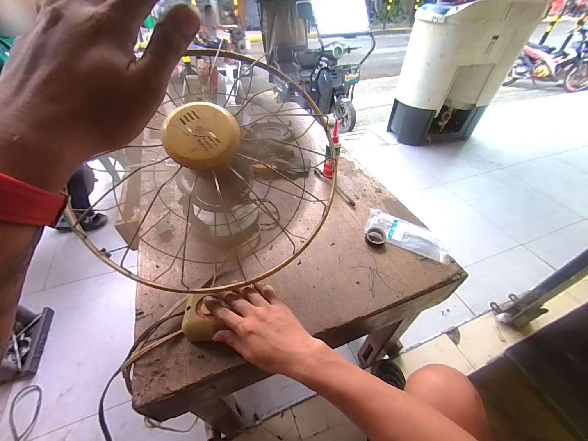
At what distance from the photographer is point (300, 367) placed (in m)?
0.32

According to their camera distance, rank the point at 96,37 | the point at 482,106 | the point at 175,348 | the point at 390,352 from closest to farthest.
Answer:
the point at 96,37 < the point at 175,348 < the point at 390,352 < the point at 482,106

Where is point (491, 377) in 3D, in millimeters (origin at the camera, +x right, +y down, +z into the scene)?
(480, 383, 614)

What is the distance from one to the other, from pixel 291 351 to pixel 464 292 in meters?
1.30

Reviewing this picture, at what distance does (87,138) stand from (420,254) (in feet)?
1.91

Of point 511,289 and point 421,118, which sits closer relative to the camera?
point 511,289

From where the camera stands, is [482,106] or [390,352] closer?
[390,352]

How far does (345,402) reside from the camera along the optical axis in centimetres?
30.8

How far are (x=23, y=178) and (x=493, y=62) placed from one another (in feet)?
8.84

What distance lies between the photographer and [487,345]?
0.90 meters

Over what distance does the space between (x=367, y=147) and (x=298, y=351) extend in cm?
225.4

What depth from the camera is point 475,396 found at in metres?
0.35

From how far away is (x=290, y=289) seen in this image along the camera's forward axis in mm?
490

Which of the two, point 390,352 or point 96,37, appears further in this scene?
point 390,352

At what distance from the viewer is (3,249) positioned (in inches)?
5.27

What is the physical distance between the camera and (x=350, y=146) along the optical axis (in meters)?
2.40

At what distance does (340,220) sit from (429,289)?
0.787ft

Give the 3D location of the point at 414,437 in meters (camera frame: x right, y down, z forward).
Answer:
(0.133, 0.239, 0.277)

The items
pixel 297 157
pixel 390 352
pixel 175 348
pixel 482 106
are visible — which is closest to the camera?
pixel 175 348

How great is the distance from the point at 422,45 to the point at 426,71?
174 millimetres

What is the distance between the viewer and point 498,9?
161.9 cm

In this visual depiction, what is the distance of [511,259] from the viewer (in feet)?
4.60

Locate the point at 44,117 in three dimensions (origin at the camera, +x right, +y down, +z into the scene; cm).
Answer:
(-13.9, -5.8, 14.1)
